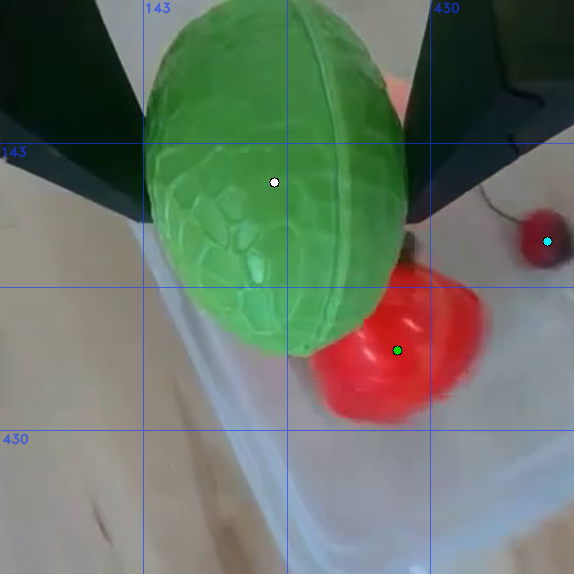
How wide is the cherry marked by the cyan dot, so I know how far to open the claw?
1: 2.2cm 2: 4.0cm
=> 1
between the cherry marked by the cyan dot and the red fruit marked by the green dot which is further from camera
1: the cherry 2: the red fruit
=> 1
